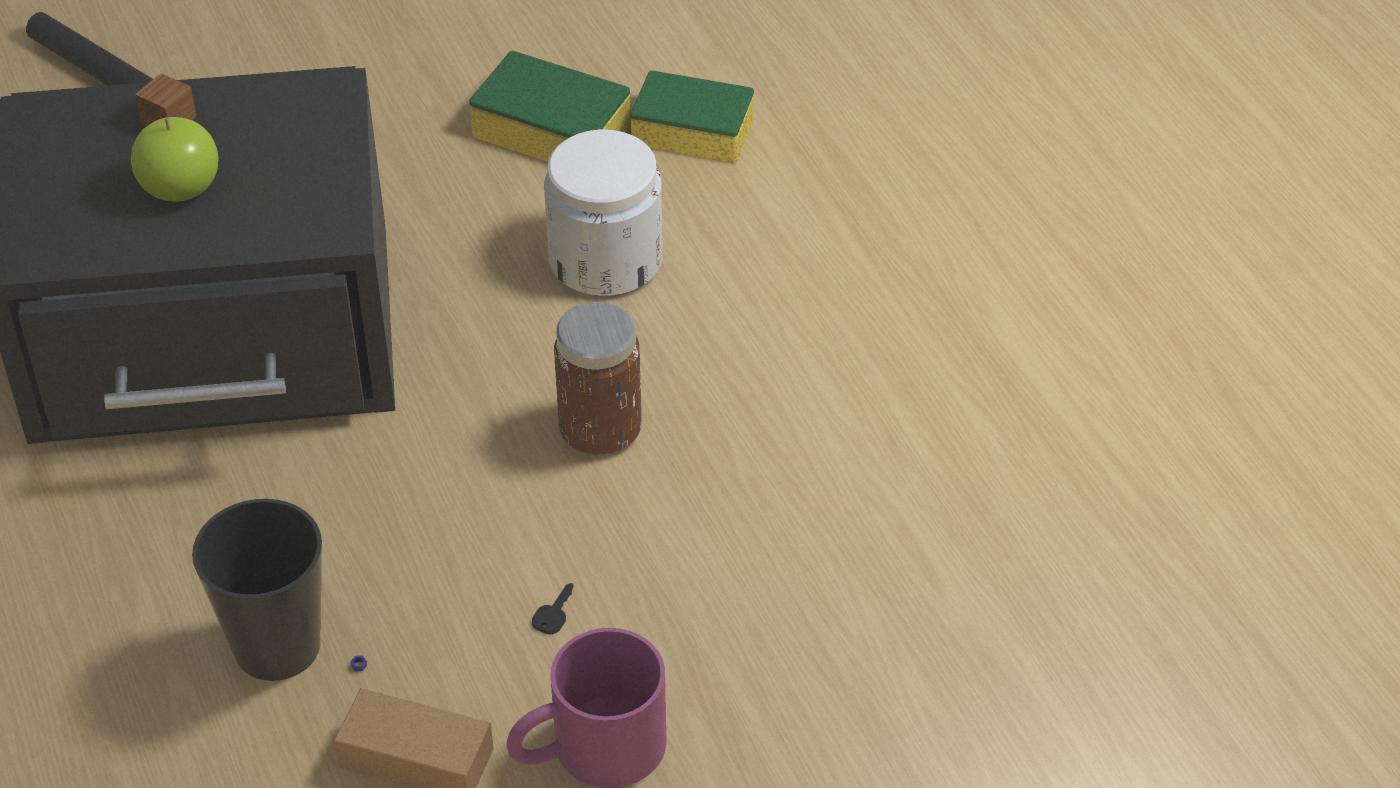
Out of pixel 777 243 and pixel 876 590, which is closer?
pixel 876 590

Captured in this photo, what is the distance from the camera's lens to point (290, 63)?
2166 mm

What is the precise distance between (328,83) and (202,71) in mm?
302

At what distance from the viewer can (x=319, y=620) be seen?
1.714 m

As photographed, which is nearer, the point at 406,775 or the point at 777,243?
the point at 406,775

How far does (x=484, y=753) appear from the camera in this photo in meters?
1.663

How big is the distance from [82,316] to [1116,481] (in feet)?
2.443

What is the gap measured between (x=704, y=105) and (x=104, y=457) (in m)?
0.564

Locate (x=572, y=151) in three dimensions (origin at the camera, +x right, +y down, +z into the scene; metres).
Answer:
(-0.097, -0.185, 1.935)

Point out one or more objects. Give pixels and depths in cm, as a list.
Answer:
- cup (260, 564): 172.7 cm

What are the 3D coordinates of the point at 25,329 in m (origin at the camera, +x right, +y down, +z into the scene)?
(-0.470, -0.045, 1.769)

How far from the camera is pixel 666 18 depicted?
2206 mm

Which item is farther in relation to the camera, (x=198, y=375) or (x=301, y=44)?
(x=301, y=44)

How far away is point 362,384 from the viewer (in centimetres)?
189.0

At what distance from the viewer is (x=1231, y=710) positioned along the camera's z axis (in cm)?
170.4

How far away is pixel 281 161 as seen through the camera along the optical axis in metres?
1.839

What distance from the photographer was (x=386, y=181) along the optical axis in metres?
2.064

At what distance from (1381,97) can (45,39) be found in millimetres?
1130
